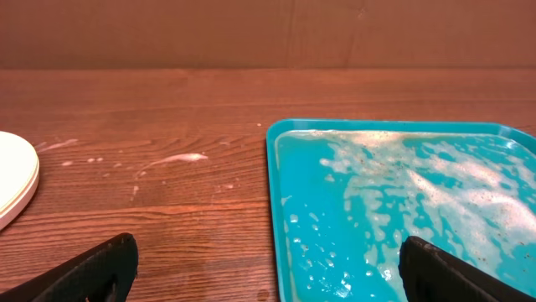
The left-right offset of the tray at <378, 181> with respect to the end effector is 13.7 cm right.
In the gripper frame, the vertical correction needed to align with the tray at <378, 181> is 11.0 cm down.
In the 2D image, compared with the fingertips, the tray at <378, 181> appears higher.
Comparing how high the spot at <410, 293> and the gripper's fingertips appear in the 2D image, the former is lower.
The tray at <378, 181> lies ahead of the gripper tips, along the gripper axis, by 21.7 cm.
